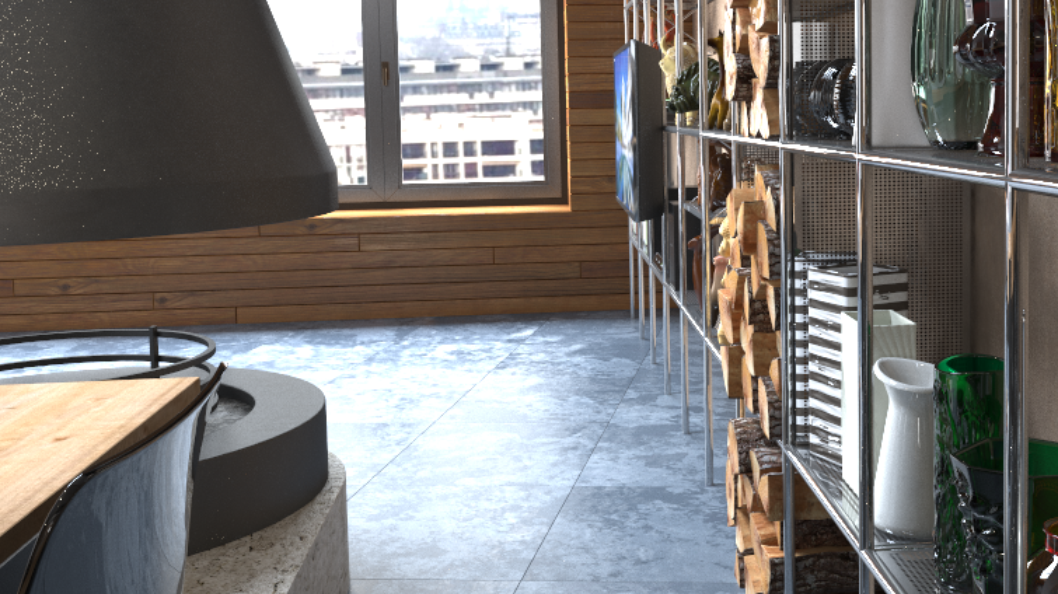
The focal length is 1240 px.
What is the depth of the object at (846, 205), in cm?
242.4
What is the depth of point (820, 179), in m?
2.537
